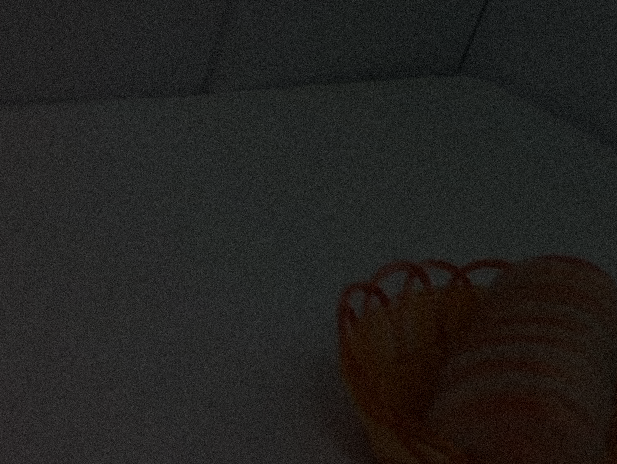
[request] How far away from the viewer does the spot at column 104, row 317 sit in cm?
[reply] 41.0
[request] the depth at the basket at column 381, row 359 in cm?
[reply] 40.1
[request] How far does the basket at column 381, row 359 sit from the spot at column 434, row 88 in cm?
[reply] 52.6
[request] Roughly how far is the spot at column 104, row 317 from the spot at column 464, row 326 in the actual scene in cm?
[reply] 14.7
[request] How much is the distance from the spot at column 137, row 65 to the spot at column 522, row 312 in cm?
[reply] 32.3
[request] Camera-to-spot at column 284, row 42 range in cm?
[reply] 72.2
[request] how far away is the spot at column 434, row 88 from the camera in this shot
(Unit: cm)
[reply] 88.8
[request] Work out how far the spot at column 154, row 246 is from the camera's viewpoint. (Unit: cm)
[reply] 47.2
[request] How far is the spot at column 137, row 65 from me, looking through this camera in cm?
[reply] 61.6
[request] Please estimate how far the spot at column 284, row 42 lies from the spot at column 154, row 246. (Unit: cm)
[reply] 29.3
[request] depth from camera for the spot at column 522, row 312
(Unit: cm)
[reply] 38.9
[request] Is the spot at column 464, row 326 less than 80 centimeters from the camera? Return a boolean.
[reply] True
